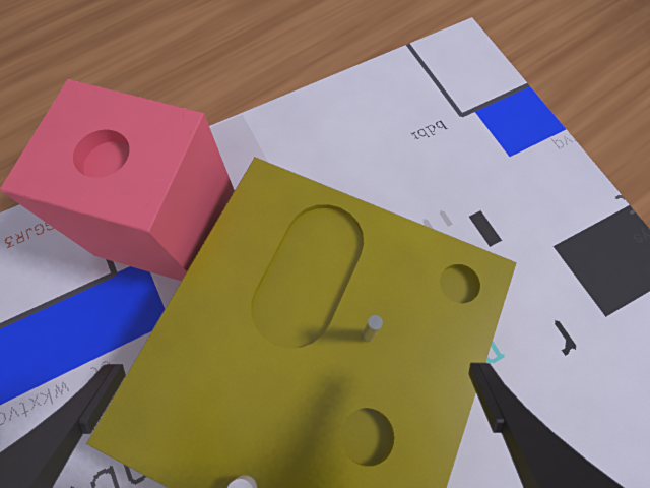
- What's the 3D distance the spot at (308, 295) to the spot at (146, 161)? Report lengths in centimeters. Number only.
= 8.6
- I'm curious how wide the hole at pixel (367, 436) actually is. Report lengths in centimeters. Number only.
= 2.1
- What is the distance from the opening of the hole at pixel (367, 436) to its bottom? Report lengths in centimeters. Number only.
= 0.7
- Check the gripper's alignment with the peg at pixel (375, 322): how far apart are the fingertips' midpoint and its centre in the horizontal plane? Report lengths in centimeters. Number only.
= 3.2
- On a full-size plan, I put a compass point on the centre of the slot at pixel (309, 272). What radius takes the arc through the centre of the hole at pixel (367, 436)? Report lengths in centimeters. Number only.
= 7.0
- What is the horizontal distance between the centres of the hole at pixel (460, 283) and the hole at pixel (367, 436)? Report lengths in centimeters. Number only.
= 7.5
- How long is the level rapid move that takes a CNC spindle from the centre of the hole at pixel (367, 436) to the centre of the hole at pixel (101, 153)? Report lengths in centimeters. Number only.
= 14.8
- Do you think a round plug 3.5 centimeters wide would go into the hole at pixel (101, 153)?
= Nope.
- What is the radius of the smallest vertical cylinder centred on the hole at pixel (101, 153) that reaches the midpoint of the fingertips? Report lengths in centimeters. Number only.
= 11.6
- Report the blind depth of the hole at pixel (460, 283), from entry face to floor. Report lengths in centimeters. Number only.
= 0.6
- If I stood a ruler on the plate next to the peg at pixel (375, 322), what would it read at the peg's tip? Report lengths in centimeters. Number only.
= 3.0
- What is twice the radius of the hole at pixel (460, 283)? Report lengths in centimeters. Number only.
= 1.8
